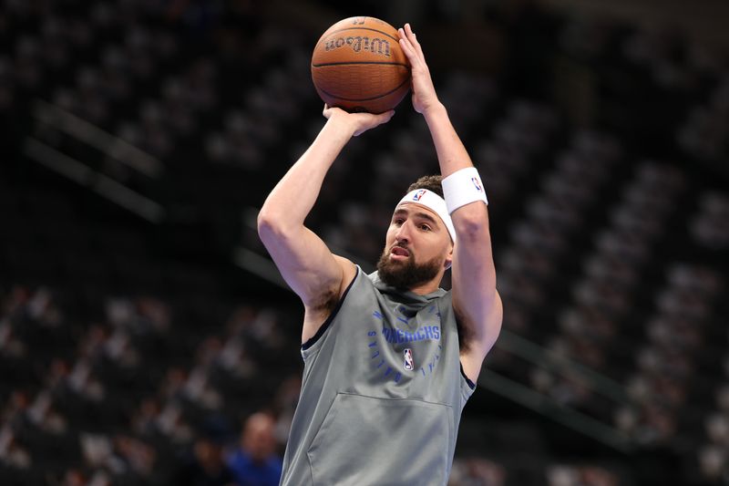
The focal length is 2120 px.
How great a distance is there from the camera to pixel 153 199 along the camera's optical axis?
23.1 metres

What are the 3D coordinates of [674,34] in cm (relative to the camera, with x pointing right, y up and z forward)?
(505, 339, 3453)

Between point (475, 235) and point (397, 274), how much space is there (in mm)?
313

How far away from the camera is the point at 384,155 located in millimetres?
27125

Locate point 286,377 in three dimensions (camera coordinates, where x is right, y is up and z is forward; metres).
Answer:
(-0.74, -1.28, 20.12)

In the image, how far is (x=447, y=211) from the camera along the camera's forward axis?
601 cm

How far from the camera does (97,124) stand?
76.0ft

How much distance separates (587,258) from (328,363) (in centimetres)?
2102

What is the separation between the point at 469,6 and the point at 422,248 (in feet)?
96.3

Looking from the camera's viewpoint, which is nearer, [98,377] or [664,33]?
[98,377]

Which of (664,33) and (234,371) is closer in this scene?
(234,371)

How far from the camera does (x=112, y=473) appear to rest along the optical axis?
15.7 m

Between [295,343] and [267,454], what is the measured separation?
8833 millimetres

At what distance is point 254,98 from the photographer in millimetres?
26672

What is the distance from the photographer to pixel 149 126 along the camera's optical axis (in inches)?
939

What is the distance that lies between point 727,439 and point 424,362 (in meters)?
17.3

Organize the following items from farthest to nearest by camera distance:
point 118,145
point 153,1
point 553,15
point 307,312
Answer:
point 553,15
point 153,1
point 118,145
point 307,312

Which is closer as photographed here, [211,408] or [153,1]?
[211,408]

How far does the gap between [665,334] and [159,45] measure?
7.17 metres

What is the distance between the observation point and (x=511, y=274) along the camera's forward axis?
24766 mm

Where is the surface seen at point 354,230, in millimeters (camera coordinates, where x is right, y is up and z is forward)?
(-116, 141, 23547)

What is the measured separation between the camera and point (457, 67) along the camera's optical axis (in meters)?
34.4

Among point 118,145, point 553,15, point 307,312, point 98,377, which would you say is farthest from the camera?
point 553,15
